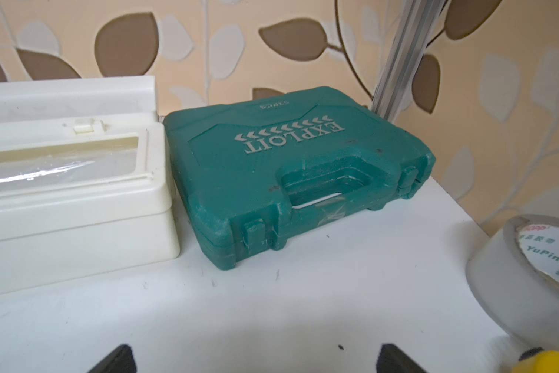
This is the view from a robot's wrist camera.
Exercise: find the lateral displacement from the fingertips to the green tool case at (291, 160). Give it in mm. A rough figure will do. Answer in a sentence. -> The side offset from the fingertips to the green tool case works out to 36 millimeters right.
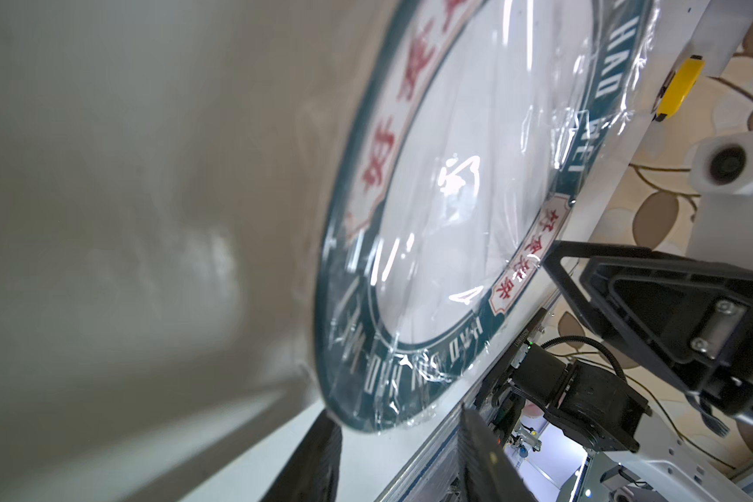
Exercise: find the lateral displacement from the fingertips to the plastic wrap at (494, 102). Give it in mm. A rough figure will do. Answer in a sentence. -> The side offset from the fingertips to the plastic wrap works out to 27 millimeters right.
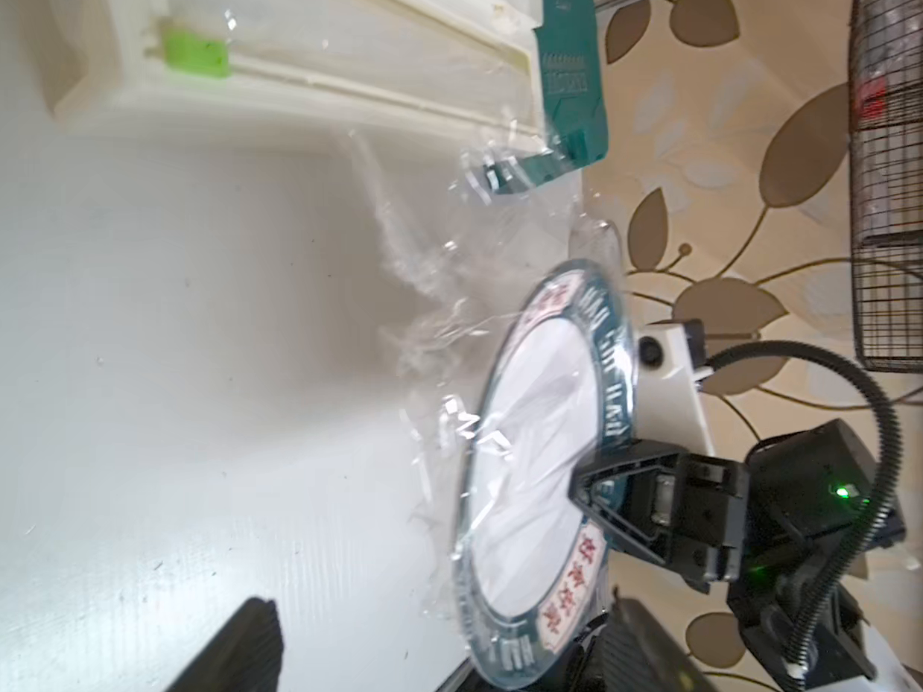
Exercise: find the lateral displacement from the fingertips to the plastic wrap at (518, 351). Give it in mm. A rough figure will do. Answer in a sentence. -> The side offset from the fingertips to the plastic wrap at (518, 351) works out to 30 millimeters right.
